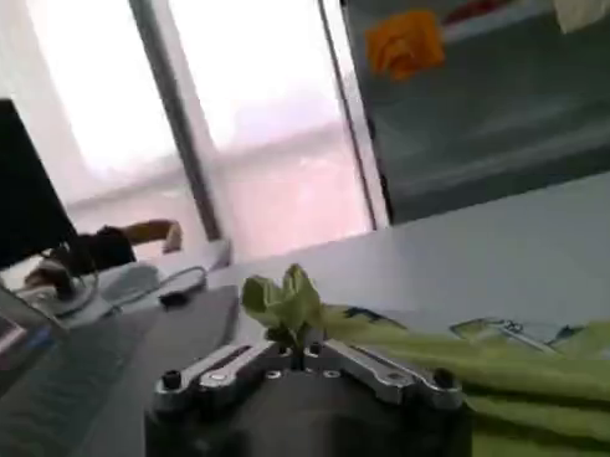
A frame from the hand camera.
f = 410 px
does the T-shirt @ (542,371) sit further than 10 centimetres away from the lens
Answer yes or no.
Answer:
yes
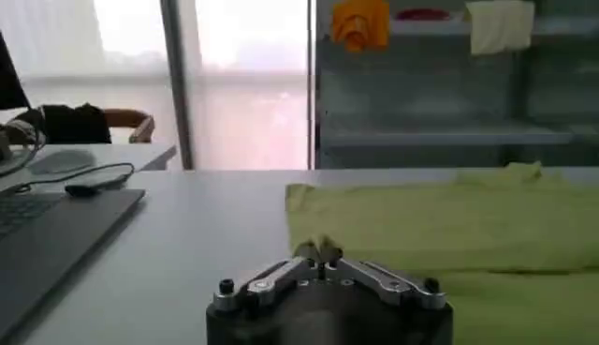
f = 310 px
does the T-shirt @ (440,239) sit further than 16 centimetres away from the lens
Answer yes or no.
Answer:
yes
